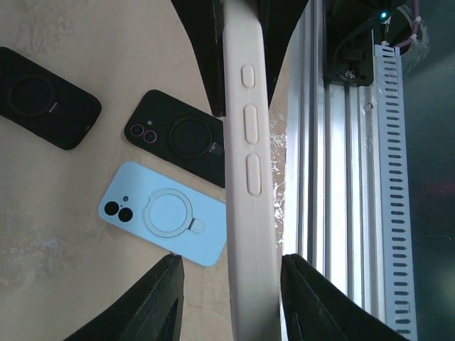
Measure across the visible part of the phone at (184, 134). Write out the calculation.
Actual size ≈ 7.5 cm
Edge pixels: (172, 162), (197, 109)
Apparent size = sqrt((197 - 172)^2 + (162 - 109)^2) = 59 px
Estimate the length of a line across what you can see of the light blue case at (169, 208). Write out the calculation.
Actual size ≈ 7.5 cm
Edge pixels: (153, 243), (181, 184)
Apparent size = sqrt((181 - 153)^2 + (243 - 184)^2) = 65 px
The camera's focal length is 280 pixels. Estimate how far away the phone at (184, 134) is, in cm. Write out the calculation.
Distance = focal length * actual size / apparent size = 280 * 7.5 / 59 = 35.6 cm
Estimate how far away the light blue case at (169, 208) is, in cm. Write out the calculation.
Distance = focal length * actual size / apparent size = 280 * 7.5 / 65 = 32.3 cm
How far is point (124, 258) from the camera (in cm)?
31.9
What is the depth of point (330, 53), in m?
0.391
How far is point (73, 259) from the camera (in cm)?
31.3
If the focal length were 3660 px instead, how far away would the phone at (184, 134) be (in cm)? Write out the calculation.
Distance = focal length * actual size / apparent size = 3660 * 7.5 / 59 = 465.3 cm
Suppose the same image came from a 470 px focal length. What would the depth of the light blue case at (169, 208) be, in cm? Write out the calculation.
Distance = focal length * actual size / apparent size = 470 * 7.5 / 65 = 54.2 cm
